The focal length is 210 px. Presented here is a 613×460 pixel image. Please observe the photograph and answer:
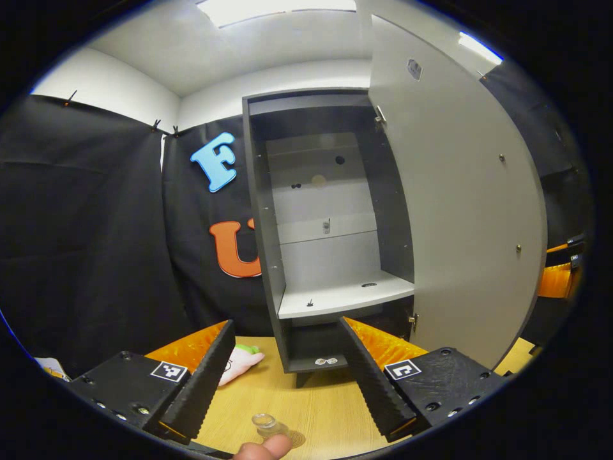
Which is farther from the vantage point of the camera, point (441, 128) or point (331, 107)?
point (331, 107)

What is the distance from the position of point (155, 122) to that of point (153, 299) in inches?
42.07

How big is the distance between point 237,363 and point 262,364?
0.459 ft

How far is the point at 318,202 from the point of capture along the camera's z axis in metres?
0.663

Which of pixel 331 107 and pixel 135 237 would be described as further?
pixel 135 237

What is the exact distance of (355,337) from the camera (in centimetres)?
11.0

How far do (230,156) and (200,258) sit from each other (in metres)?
0.575

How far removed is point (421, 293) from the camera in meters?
0.372

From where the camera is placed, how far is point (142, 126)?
67.2 cm

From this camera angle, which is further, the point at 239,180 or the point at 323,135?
the point at 239,180

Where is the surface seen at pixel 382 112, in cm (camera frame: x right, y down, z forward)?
(19.3, -32.3, 39.8)

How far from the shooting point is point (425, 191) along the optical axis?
332mm

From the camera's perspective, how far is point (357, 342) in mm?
102

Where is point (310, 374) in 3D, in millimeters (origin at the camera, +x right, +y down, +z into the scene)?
(26, 531, 506)

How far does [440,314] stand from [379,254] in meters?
0.379

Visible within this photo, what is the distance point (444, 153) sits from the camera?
24.7 cm

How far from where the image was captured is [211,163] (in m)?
0.890
